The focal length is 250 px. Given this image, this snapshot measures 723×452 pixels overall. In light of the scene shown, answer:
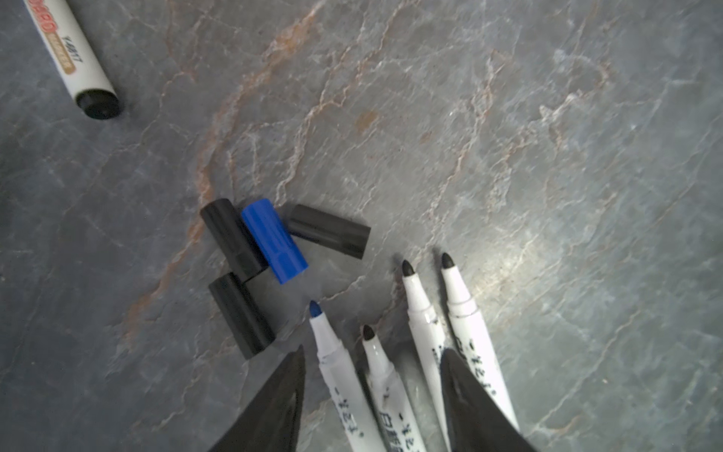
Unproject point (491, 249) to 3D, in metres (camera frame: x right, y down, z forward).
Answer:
(0.058, 0.012, 0.118)

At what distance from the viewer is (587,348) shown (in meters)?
0.118

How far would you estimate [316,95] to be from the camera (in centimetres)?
11.7

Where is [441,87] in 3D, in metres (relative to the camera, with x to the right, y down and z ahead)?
(0.035, -0.058, 0.117)

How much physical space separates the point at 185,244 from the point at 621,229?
0.665 ft

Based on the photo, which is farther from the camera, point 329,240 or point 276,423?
point 329,240

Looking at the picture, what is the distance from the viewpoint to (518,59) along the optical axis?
11.7 centimetres

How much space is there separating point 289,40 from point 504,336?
6.38 inches

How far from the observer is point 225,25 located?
11.7 centimetres

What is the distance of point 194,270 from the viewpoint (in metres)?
0.119

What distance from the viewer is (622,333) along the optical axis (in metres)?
0.118

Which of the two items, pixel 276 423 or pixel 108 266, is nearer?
pixel 276 423

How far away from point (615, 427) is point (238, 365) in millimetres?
178

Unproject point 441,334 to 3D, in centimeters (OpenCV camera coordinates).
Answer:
(3.2, 4.4, 10.7)

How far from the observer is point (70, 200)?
11.8 cm

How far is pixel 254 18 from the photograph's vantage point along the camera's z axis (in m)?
0.117

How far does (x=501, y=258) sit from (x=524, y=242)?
0.013 m

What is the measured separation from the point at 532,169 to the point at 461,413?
0.100m

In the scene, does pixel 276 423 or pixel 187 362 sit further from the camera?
pixel 187 362

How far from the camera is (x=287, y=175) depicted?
0.387ft

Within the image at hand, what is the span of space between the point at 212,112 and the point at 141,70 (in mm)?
38
